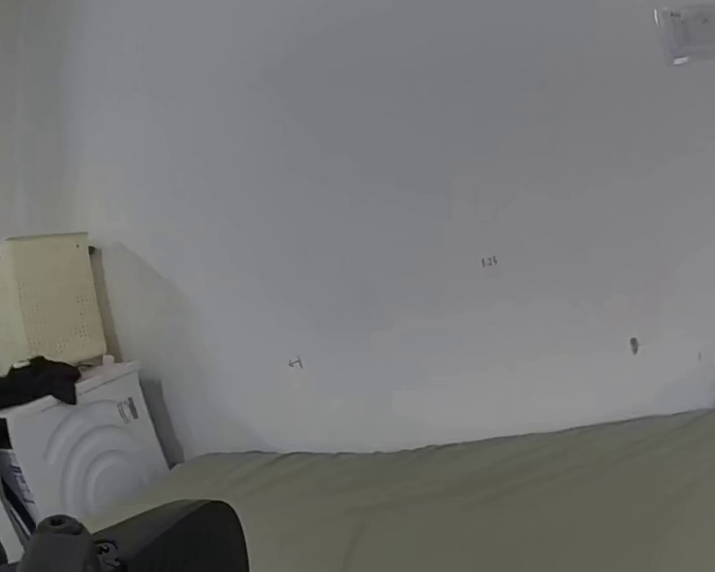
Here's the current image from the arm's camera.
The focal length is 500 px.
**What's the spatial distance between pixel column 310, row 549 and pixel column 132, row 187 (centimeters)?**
The distance is about 141.1 centimeters.

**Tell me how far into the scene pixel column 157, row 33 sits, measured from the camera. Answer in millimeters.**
About 1644 millimeters from the camera.

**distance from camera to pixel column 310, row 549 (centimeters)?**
About 91.3 centimeters from the camera.

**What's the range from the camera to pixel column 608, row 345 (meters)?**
Depth: 1.156 meters.

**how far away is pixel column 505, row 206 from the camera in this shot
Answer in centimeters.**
Around 122.4 centimeters.

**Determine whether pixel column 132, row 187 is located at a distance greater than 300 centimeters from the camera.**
No

